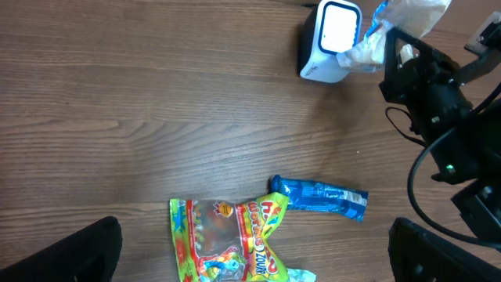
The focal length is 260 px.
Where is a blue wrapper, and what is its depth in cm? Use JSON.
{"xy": [315, 196], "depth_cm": 41.9}
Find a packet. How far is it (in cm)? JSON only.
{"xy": [221, 229], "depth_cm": 36.4}
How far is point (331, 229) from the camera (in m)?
0.452
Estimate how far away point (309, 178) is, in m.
0.458
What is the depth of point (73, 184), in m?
0.356
